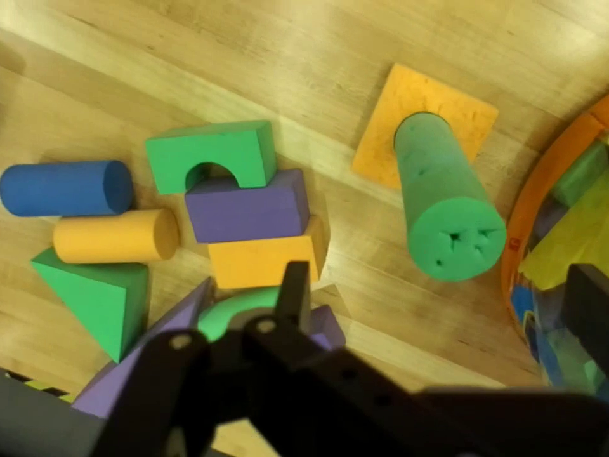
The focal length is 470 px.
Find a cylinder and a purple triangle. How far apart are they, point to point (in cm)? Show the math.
Cylinder: pixel (77, 188), depth ≈ 31.4 cm
Purple triangle: pixel (94, 402), depth ≈ 38.7 cm
Gap across the image ≈ 17.4 cm
Depth gap = 38.7 - 31.4 = 7.3 cm
Distance = √(gap across the image² + depth gap²) = √(17.4² + 7.3²) = 18.9 cm
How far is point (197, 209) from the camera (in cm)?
30.8
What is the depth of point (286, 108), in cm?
32.2
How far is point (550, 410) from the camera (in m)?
0.089
